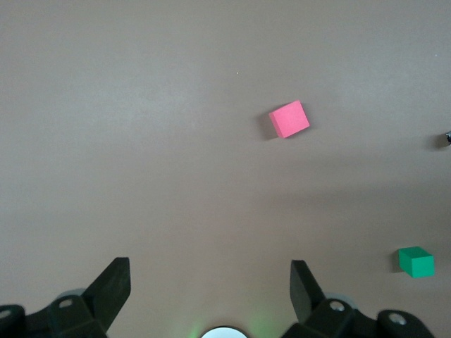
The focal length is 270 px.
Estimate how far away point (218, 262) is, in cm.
67.7
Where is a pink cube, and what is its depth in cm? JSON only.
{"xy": [289, 119], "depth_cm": 56.0}
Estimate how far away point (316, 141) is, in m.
0.62
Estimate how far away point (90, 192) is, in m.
0.66
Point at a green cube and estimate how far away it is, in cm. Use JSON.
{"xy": [416, 260], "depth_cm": 61.6}
